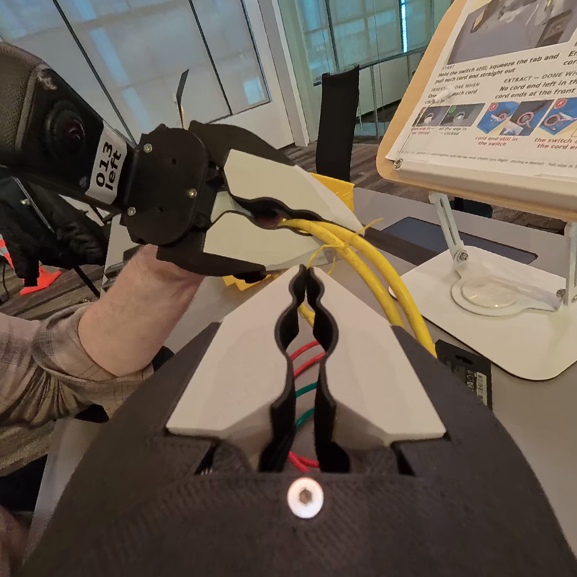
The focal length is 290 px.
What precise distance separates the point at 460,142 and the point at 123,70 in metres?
5.17

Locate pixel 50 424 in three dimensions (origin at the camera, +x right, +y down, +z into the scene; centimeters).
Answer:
(-117.6, 68.8, 151.3)

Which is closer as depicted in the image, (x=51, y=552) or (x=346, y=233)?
(x=51, y=552)

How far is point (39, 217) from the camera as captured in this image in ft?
5.57

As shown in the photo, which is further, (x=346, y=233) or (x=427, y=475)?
(x=346, y=233)

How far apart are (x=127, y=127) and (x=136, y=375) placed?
5.01 m

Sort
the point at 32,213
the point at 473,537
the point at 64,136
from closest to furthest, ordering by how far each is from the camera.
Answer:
the point at 473,537 → the point at 64,136 → the point at 32,213

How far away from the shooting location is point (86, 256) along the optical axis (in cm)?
189.8

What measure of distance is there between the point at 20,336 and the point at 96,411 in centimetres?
13.7

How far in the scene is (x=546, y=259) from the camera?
38.8 centimetres

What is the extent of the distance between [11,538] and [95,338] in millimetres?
201

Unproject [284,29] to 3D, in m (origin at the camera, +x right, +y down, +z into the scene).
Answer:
(-0.018, -3.729, 4.373)

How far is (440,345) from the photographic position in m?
0.29

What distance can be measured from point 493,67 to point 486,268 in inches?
9.39

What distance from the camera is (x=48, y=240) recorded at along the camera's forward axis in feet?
6.01

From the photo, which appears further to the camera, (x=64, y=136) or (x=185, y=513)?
(x=64, y=136)

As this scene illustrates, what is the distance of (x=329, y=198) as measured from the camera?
16.7 centimetres

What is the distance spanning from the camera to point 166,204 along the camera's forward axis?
18.5cm

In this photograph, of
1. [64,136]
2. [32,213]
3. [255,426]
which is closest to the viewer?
[255,426]

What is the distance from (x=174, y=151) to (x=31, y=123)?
7.6cm

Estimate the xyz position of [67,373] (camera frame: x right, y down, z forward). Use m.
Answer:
(-0.239, 0.095, 0.332)

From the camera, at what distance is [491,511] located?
0.158 feet

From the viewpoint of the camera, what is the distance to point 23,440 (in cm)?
149.5
